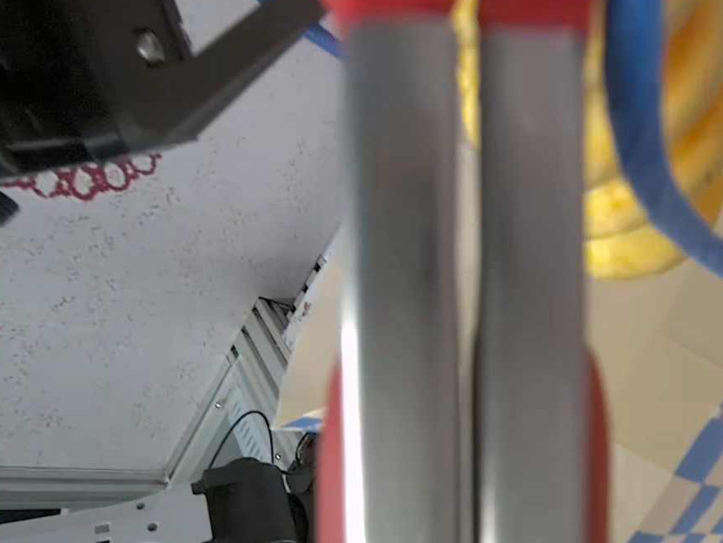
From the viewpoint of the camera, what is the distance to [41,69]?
15.0 centimetres

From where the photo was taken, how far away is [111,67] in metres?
0.154

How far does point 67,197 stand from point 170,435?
339mm

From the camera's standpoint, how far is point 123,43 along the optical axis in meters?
0.156

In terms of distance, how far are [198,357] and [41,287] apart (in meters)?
0.193

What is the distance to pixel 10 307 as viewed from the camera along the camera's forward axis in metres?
0.635

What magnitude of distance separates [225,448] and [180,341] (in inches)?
5.40

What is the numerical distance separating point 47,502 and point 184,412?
0.176 meters

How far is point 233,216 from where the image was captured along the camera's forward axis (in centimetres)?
69.1

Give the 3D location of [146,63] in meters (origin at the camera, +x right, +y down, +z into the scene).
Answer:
(-0.052, -0.048, 0.159)

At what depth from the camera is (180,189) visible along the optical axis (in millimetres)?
652

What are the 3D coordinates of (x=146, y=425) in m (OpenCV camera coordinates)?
(-0.272, 0.192, 0.778)

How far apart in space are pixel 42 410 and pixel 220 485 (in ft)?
1.210

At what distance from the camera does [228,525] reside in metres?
0.417

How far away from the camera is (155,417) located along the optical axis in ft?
2.564

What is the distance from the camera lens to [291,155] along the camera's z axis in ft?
2.245

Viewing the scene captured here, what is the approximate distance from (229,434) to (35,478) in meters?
0.225

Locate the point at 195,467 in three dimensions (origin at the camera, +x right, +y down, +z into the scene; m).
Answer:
(-0.210, 0.245, 0.769)
